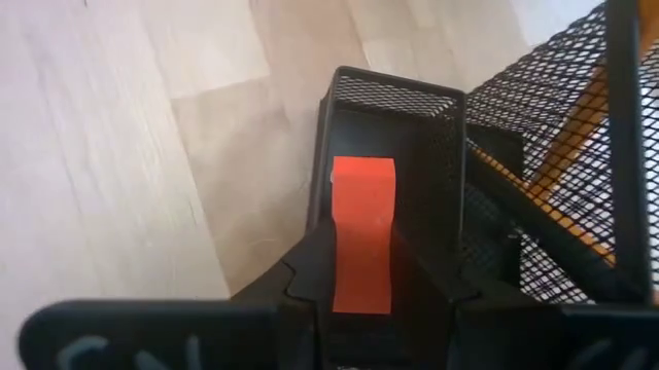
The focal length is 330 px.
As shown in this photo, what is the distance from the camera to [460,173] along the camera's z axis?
133mm

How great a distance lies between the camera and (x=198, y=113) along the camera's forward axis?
0.480ft

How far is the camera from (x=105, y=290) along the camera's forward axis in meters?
0.13

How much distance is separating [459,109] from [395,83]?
2.9 cm

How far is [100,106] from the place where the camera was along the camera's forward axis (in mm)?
140

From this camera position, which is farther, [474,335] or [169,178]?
[169,178]

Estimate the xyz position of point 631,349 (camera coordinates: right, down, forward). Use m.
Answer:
(0.033, 0.018, 0.036)

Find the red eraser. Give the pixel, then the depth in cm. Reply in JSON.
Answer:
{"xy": [362, 235], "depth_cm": 9.7}

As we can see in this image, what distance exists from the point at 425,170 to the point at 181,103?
11.1 cm

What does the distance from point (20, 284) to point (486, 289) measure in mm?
162

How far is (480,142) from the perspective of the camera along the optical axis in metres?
0.14

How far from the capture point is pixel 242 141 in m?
0.15

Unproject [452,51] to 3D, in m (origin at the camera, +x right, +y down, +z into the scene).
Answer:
(0.065, -0.068, 0.173)

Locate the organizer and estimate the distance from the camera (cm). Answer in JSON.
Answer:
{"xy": [413, 134], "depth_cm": 15.5}

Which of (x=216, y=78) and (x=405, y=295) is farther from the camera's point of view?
(x=216, y=78)

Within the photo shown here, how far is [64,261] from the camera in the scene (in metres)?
0.13

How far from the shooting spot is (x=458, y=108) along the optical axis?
14.0 cm

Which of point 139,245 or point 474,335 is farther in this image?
point 139,245

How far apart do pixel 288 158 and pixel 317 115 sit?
0.03m
